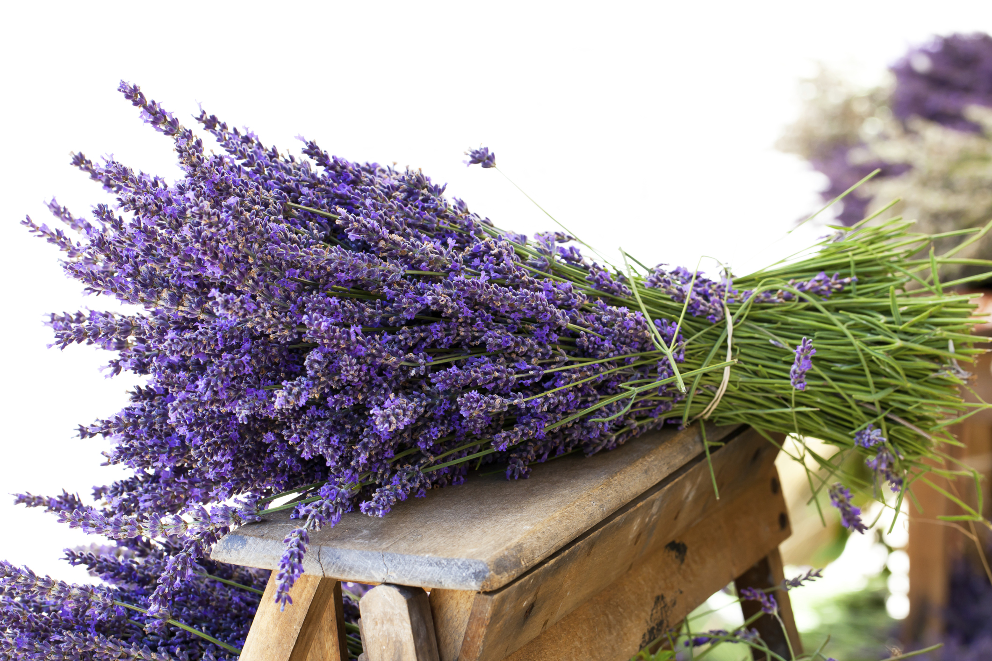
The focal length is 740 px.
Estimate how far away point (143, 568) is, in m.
0.52
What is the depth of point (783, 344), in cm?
52.5
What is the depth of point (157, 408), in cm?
44.0
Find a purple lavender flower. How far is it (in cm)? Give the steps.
Pixel: (291, 564)
Edges: (282, 608), (299, 528)
Span in the image = sqrt((299 - 282)^2 + (608 - 528)^2) = 82 px
Actual span: about 3.8 cm
Depth = focal length * actual span / span in the image = 740 * 3.8 / 82 = 34.3 cm
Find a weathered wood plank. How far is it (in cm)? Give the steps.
Pixel: (477, 520)
Edges: (215, 556), (731, 429)
Span in the image = sqrt((731 - 215)^2 + (556 - 429)^2) = 531 px
Actual span: about 31.0 cm
Depth = focal length * actual span / span in the image = 740 * 31.0 / 531 = 43.2 cm
